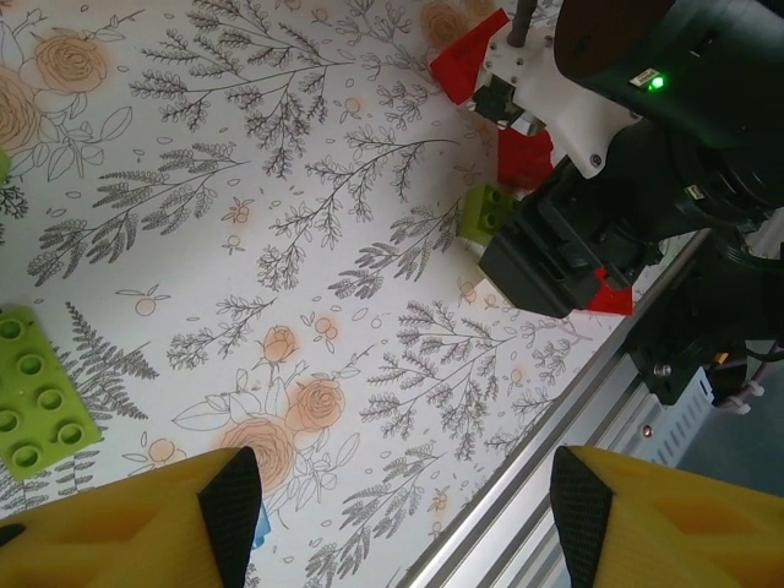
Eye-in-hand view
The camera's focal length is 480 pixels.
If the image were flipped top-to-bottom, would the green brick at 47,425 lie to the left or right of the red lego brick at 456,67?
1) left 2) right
1
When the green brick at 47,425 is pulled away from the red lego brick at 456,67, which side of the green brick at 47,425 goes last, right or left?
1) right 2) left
1
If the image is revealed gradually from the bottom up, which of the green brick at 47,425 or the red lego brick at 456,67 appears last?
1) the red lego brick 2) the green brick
1
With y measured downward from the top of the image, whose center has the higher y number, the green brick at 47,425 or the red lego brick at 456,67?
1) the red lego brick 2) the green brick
2
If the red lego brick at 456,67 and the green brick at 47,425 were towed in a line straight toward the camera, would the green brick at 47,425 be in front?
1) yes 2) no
1
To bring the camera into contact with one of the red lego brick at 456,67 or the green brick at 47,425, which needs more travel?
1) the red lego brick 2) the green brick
1
